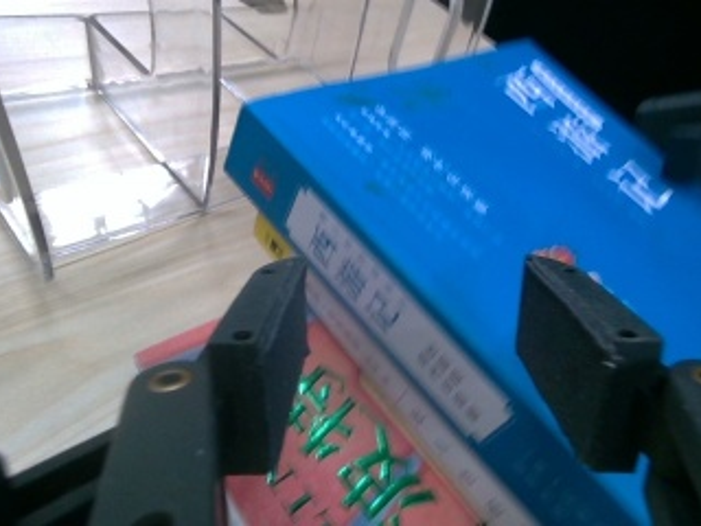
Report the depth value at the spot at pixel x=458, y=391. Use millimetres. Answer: 124
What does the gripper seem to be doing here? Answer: It seems to be reaching for a book, with its jaws open over the stack.
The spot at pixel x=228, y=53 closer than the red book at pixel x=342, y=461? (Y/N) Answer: N
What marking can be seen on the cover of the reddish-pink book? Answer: It has large, shiny green lettering on its cover.
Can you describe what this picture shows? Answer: A black two-jawed gripper is open over a stack of books, with a blue one on top and a reddish-pink one below, on a light wood-look surface beside a clear plastic rack.
